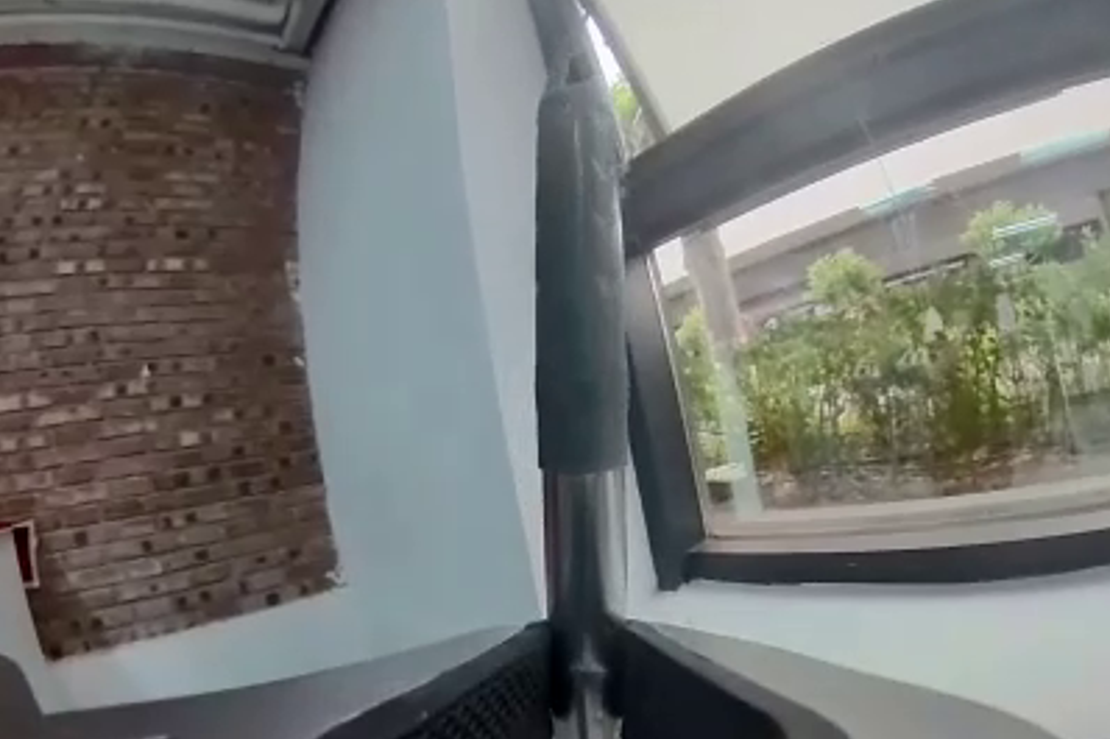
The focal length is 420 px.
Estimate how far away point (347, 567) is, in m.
1.215
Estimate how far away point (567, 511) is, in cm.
10.3
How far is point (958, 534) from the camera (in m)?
0.437
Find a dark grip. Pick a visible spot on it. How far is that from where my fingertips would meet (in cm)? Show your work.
Where the fingertips would meet: at (561, 623), depth ≈ 10.7 cm
Dark grip: at (581, 366), depth ≈ 10.3 cm
Forward = object depth - fingertip depth = 10.3 - 10.7 = -0.4 cm
Right of the fingertips ≈ 0.5 cm
Down from the fingertips ≈ -6.7 cm
Straight-line distance = √(forward² + right² + down²) = √((-0.4)² + 0.5² + (-6.7)²) = 6.7 cm
